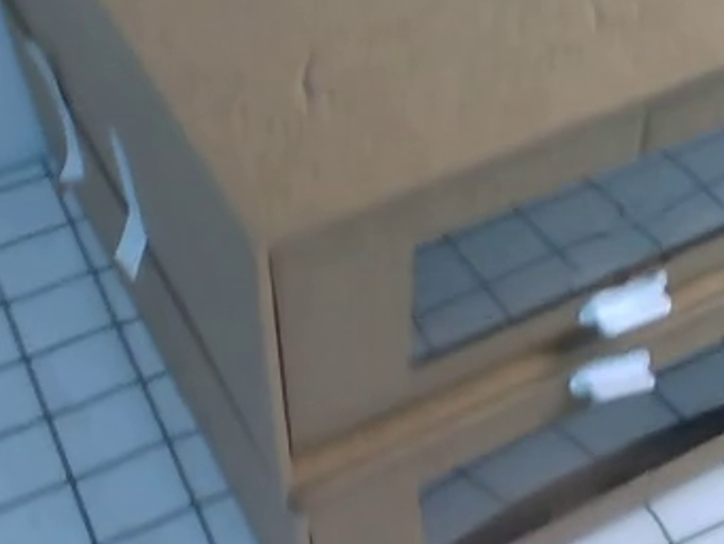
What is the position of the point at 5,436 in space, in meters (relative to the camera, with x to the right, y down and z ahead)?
(-0.174, 0.081, 0.654)

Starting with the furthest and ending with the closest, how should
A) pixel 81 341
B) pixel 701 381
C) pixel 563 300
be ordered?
pixel 81 341, pixel 701 381, pixel 563 300

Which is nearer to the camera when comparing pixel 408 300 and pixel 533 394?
pixel 408 300

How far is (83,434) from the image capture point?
0.651m

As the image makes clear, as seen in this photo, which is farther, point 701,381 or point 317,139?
point 701,381

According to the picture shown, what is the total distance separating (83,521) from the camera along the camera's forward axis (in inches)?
24.47

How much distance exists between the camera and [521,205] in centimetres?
41.4

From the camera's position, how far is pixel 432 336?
44.1 centimetres

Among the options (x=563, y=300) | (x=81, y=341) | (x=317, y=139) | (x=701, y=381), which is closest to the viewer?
(x=317, y=139)

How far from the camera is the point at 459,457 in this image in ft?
1.626

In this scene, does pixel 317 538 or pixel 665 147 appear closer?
pixel 665 147

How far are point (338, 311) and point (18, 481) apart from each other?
11.88 inches

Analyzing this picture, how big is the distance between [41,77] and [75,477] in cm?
19.5

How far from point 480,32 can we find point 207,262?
115 millimetres

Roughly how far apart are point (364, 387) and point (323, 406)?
0.015m

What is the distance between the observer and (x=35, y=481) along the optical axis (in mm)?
636

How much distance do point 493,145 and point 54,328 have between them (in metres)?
0.387

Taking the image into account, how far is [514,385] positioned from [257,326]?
0.132 meters

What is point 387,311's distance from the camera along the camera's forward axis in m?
0.408

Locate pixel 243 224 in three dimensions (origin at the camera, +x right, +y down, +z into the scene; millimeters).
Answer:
(-32, -13, 353)

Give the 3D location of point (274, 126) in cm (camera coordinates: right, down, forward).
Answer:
(-2.5, -4.2, 37.6)

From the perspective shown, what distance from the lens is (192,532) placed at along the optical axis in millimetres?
614

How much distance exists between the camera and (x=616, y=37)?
1.291 ft
